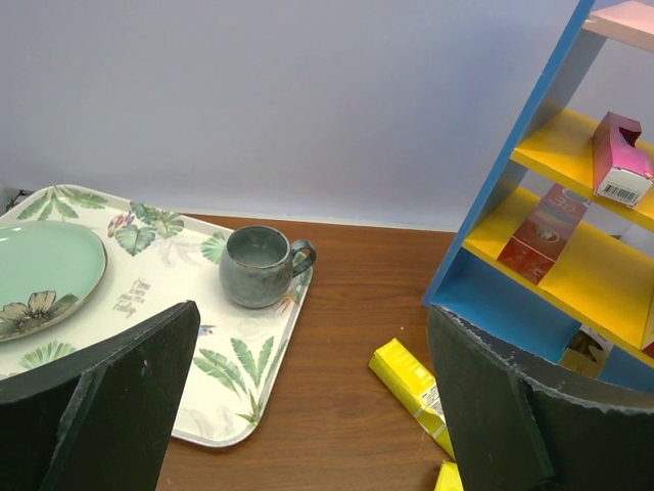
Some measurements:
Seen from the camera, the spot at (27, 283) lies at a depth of 0.49 m.
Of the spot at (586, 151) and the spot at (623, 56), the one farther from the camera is the spot at (623, 56).
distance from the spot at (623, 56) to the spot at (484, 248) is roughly 0.38 m
